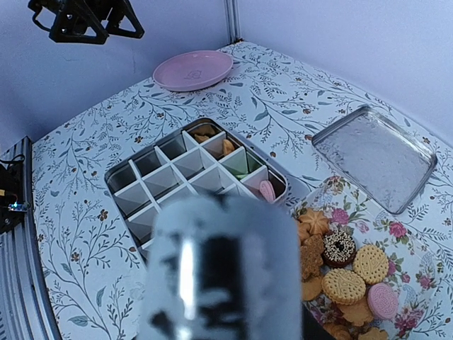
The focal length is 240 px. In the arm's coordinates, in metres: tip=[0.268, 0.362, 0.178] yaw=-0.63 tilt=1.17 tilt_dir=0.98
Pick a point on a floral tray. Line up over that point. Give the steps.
Floral tray: pixel (415, 269)
Spot straight below the gripper: (245, 323)
Gap right in the picture ≈ 0.217 m
Gap up in the picture ≈ 0.025 m
Picture right, in the arm's axes = (cos(yaw), sin(yaw)) = (cos(-0.63), sin(-0.63)) = (0.808, -0.589)
Picture up, in the arm's axes = (-sin(yaw), cos(yaw)) = (0.589, 0.808)
Move = gap right · picture right + gap up · picture up = 0.217 · (0.808, -0.589) + 0.025 · (0.589, 0.808) = (0.190, -0.108) m
New position = tip + move = (0.268, 0.362) + (0.190, -0.108) = (0.458, 0.254) m
Distance to move = √(0.190² + (-0.108)²) = 0.219 m
Lined up to begin with (within 0.02 m)? 0.219 ≥ 0.02, so no
